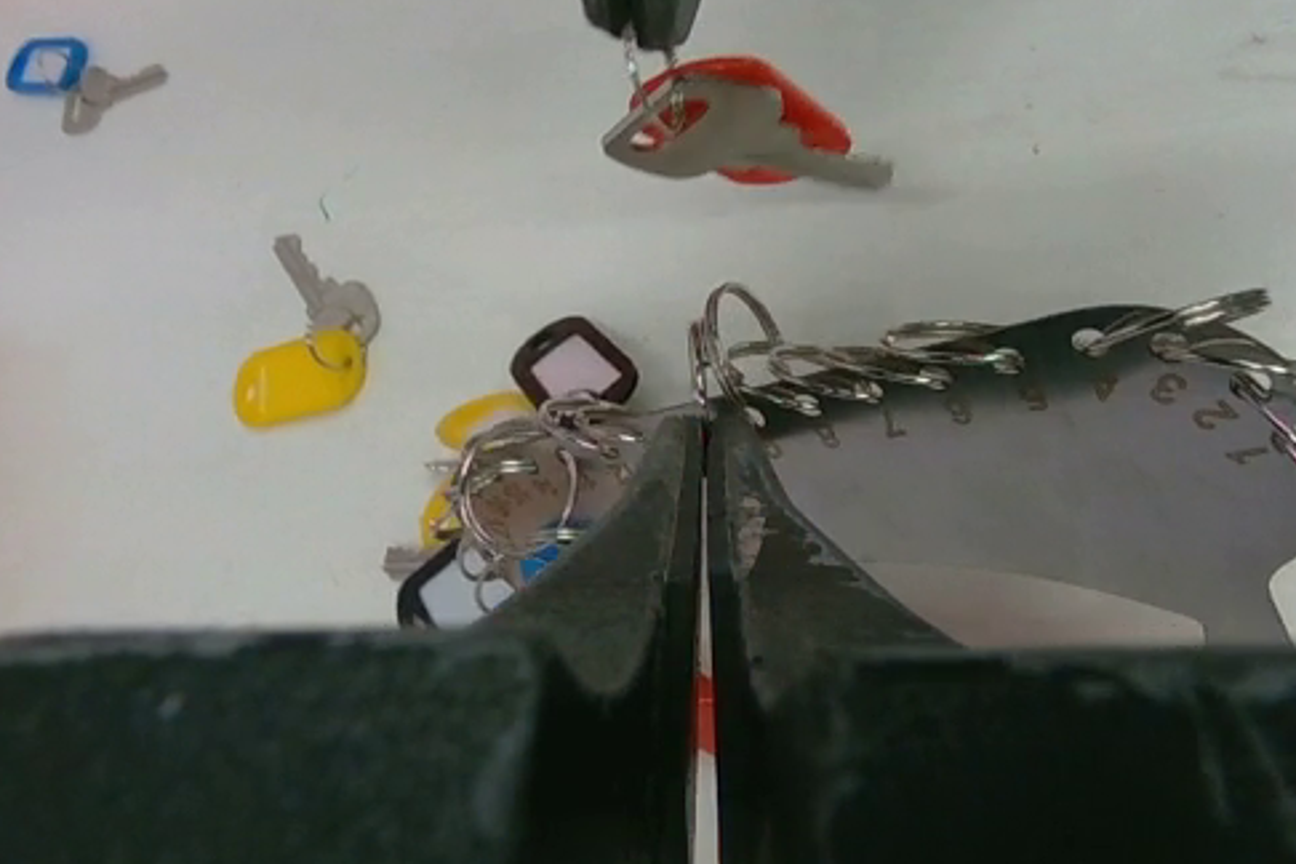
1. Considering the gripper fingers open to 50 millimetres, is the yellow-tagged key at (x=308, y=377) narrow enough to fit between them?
yep
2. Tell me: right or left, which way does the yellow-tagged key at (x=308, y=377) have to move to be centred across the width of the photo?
right
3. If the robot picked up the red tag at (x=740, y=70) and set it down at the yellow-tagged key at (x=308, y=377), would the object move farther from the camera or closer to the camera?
farther
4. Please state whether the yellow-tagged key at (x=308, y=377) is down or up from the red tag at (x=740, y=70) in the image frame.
down
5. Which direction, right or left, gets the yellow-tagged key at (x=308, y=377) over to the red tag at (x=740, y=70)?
right
